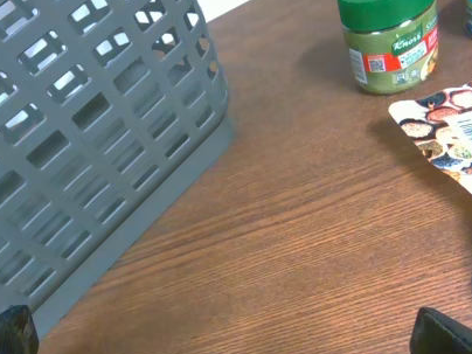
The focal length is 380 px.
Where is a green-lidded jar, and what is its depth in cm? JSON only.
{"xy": [387, 5], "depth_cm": 25.5}
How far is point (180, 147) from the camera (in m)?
0.318
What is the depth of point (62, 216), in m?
0.275
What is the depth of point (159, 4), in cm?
25.5
